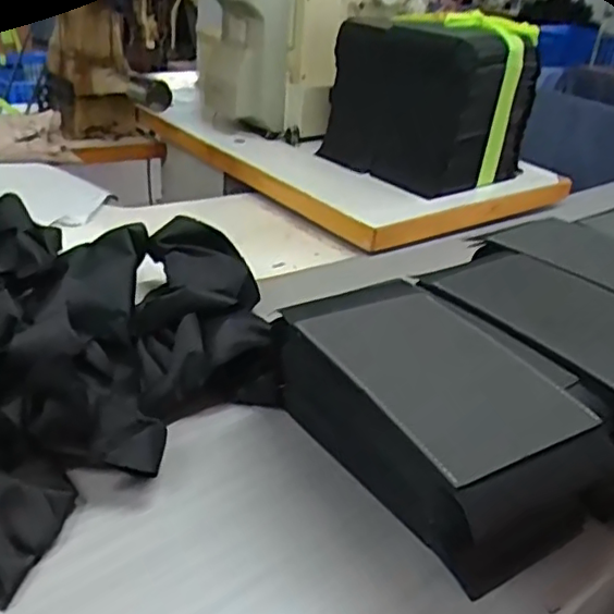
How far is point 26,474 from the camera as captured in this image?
1.872 feet

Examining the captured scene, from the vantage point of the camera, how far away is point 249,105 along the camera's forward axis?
1.412m

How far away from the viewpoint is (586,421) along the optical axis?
20.84 inches

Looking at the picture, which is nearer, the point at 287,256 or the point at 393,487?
the point at 393,487

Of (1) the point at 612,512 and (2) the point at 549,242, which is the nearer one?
(1) the point at 612,512

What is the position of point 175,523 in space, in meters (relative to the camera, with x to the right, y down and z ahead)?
(-0.115, 0.189, 0.586)

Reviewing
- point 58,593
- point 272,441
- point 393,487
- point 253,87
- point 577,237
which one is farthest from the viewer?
point 253,87

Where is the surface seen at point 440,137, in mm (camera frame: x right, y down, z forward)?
(232, -295, 1173)

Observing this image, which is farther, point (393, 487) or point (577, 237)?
point (577, 237)

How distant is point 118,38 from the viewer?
1.459 metres

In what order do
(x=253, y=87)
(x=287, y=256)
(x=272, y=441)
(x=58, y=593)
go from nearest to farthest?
(x=58, y=593) → (x=272, y=441) → (x=287, y=256) → (x=253, y=87)

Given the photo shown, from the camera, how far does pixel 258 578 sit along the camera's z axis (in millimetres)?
548

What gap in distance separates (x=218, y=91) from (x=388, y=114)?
42.2 cm

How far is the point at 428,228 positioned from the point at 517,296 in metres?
0.357

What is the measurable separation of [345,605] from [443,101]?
873 mm

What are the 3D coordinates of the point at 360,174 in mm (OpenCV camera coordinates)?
(103, -252, 1281)

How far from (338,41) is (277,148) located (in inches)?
9.41

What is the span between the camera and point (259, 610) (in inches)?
20.60

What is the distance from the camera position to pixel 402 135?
1.253 m

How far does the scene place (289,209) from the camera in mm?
1220

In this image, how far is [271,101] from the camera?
1.400 m

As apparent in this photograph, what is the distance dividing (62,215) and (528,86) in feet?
2.816

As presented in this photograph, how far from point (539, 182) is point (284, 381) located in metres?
0.853
